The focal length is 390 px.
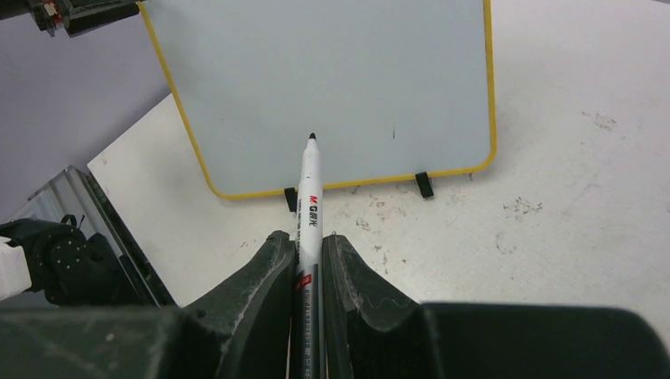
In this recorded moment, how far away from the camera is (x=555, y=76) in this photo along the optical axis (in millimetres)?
505

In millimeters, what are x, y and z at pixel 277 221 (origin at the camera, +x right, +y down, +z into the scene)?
(-74, 41, 495)

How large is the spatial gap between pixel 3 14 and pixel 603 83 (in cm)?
63.0

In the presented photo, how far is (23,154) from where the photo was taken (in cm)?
60.8

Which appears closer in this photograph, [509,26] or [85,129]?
[509,26]

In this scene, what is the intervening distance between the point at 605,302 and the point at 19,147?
0.804 metres

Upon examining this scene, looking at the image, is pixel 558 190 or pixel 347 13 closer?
pixel 347 13

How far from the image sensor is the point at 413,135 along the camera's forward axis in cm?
43.1

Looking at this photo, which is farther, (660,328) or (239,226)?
(239,226)

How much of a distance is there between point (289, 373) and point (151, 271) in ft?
1.539

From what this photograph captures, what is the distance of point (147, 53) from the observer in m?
0.660

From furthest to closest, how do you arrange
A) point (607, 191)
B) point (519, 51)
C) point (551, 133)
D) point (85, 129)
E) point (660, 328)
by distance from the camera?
point (85, 129) → point (519, 51) → point (551, 133) → point (607, 191) → point (660, 328)

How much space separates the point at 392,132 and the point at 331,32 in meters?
0.123

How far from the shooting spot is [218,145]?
1.565ft

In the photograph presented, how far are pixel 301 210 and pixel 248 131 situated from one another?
1.094ft

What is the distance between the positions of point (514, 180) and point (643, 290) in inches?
6.00

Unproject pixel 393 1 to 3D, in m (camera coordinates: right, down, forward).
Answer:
(0.055, -0.177, 0.371)

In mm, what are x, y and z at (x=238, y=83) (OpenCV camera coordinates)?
(-108, -119, 435)

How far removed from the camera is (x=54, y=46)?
1.842ft

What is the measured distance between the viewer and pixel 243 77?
0.431 meters

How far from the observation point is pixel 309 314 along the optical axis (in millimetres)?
114

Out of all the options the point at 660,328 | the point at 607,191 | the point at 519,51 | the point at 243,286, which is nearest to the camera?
the point at 243,286

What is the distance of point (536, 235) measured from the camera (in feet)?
1.332
